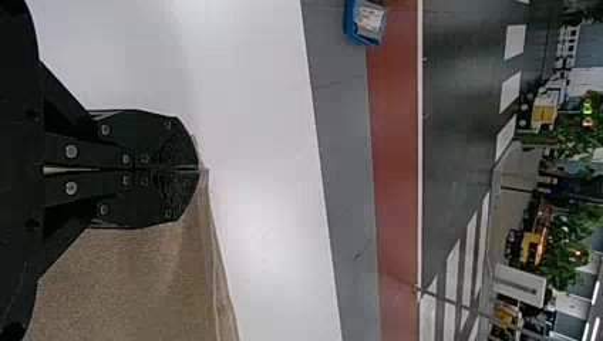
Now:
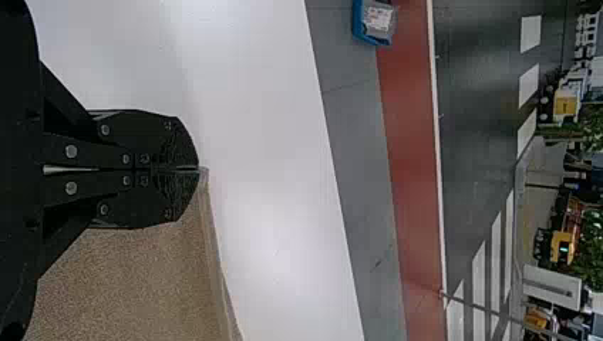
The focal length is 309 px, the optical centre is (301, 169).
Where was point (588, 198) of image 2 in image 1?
[558, 202]
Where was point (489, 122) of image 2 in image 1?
[471, 126]
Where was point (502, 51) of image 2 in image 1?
[486, 58]
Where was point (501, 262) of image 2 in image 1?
[474, 260]
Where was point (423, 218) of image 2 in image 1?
[402, 214]
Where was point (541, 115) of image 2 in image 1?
[520, 121]
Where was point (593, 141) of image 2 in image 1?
[566, 149]
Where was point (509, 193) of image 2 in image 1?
[486, 195]
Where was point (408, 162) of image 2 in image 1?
[391, 160]
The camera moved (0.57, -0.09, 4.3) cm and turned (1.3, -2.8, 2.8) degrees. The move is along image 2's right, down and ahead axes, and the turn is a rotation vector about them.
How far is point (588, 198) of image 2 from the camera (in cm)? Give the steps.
Match in image 1: (558, 202)
Lens distortion: small
Corrected for the turn = (558, 202) rotated by (-1.3, 2.8, -2.8) degrees = (587, 197)
Shift in x = 587 − 588 = -1 px, too small to triangulate
Depth by eye ≈ 979.8 cm
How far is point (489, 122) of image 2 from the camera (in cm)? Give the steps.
Match in image 1: (471, 126)
Lens distortion: small
Corrected for the turn = (471, 126) rotated by (-1.3, 2.8, -2.8) degrees = (488, 123)
Shift in x = 488 − 489 = -1 px, too small to triangulate
Depth by eye ≈ 410.0 cm
